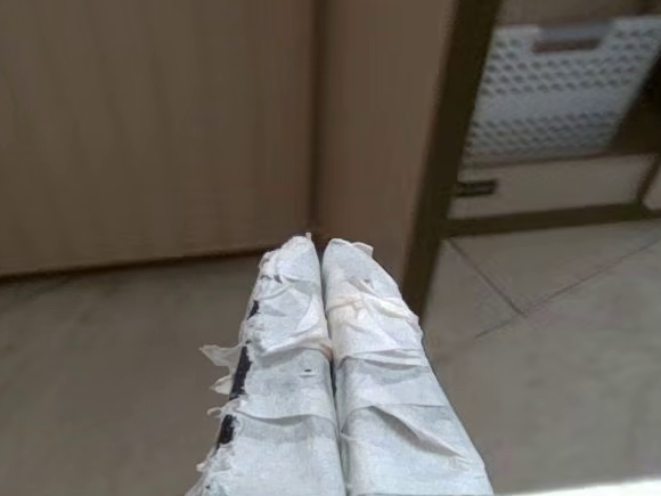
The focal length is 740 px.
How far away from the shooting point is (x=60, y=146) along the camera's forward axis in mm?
751

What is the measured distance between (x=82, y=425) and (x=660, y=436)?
0.645 meters

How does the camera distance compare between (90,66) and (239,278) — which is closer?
(90,66)

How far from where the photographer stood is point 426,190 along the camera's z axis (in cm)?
28.7

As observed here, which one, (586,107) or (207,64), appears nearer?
(207,64)

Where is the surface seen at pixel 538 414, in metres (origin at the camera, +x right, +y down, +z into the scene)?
(0.232, 0.189, 0.851)

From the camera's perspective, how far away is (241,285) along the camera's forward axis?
0.949m

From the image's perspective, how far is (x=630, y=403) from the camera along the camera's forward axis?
86.6cm

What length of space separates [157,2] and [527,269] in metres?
0.577

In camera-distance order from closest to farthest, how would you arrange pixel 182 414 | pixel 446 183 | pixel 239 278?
pixel 446 183 → pixel 182 414 → pixel 239 278

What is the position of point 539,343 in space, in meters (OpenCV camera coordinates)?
(0.248, 0.117, 0.914)

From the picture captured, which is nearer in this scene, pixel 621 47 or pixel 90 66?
pixel 90 66

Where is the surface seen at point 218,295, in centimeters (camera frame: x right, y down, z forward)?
(-14.6, 6.1, 93.3)

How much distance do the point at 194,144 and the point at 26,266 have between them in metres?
0.281

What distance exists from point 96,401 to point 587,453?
553mm

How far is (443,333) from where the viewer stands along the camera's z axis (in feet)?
3.017

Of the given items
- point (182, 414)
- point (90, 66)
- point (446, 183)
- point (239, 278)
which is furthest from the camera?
point (239, 278)

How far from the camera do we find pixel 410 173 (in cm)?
30.3

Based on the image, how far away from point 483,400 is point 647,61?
43.1cm

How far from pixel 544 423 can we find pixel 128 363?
48.5cm

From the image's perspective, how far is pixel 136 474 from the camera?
77.1 centimetres

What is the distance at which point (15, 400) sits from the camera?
2.686 ft

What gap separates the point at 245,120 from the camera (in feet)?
2.527
